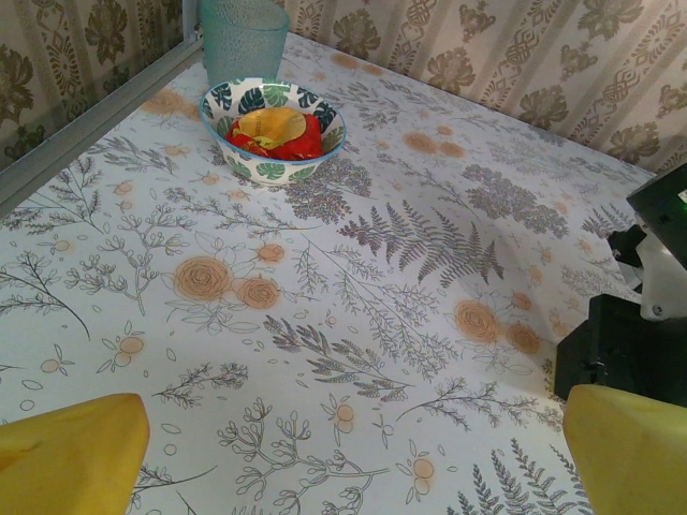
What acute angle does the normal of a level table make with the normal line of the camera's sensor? 42°.
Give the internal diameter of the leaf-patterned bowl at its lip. 11.4 cm.
